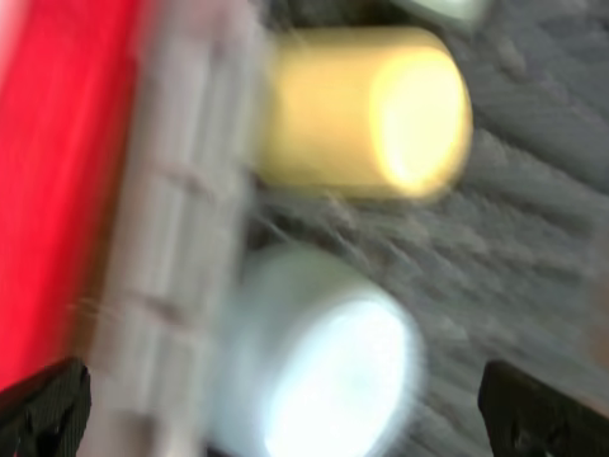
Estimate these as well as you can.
nearer of the point at [343, 158] and the point at [325, 230]: the point at [343, 158]
real distance the point at [343, 158] to the point at [27, 24]: 5.9 in
sensor-to-point at [288, 335] distance: 6.8 in
straight-line distance the point at [182, 251] to the point at [468, 170]: 9.8 in
